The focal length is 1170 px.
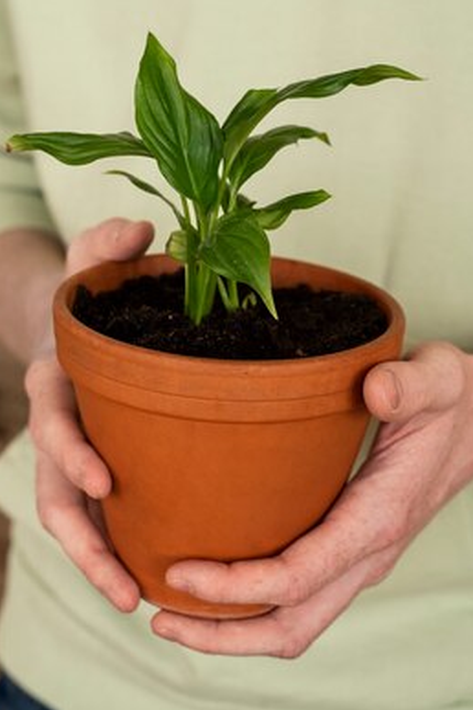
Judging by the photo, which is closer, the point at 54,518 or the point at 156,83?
the point at 156,83

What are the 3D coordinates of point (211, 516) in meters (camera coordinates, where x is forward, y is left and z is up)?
(0.52, 0.01, -0.07)

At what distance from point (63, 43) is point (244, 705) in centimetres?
43

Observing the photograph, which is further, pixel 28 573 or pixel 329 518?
pixel 28 573

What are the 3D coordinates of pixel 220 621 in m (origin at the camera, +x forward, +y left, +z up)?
(0.55, 0.01, -0.12)

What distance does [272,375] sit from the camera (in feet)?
1.51

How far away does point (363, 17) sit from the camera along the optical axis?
0.66m

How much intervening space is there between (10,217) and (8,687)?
1.11 feet

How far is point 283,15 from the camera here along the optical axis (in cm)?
68

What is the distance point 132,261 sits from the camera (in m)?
0.59

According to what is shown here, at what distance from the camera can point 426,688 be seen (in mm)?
693

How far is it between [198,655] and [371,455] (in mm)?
241

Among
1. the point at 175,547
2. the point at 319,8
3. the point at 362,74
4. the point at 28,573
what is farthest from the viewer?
the point at 28,573

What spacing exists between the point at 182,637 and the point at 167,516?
60 mm

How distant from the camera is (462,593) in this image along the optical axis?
0.70 m

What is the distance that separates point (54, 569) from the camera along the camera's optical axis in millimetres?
770

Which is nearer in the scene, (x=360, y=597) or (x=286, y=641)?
(x=286, y=641)

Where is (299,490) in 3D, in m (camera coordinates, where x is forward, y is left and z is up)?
(0.51, -0.03, -0.06)

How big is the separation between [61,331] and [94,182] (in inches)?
10.4

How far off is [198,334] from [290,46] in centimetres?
25

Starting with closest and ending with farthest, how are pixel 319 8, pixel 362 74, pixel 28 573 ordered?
pixel 362 74 < pixel 319 8 < pixel 28 573

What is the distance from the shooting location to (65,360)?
0.51 m

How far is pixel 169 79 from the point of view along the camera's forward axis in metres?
0.47
